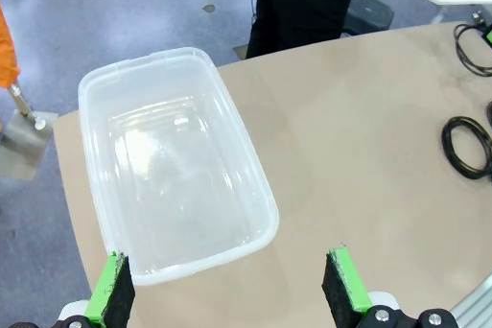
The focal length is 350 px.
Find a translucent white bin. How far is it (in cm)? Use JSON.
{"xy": [185, 203], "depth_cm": 52.7}
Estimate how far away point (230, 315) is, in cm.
46.2
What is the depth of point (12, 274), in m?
1.261
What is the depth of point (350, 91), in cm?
66.2
